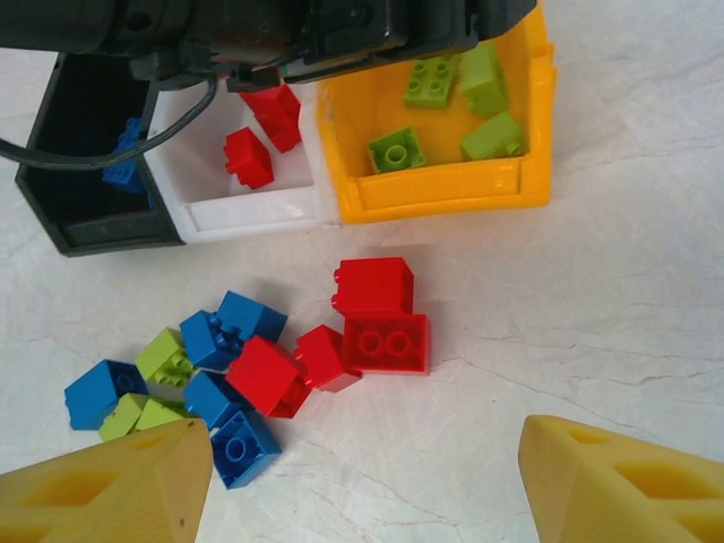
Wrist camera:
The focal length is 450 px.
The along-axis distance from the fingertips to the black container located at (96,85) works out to 34.6 centimetres.
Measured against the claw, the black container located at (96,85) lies left.
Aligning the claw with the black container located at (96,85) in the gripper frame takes 22.9 centimetres to the left and 5.0 centimetres up.
